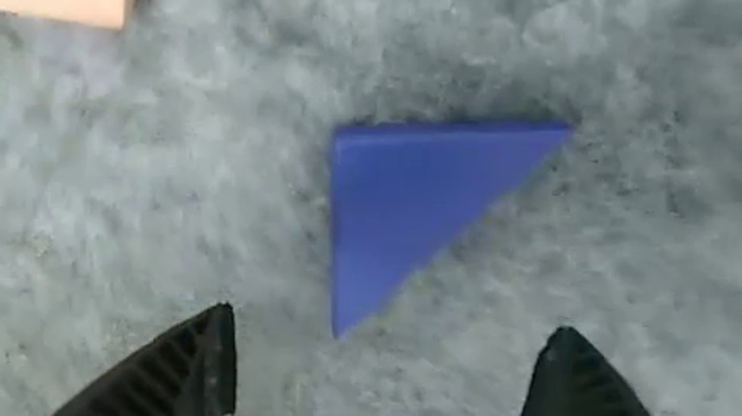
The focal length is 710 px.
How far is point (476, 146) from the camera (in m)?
0.144
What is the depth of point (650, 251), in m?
0.163
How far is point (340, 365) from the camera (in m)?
0.176
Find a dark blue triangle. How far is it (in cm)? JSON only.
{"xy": [420, 204], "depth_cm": 14.8}
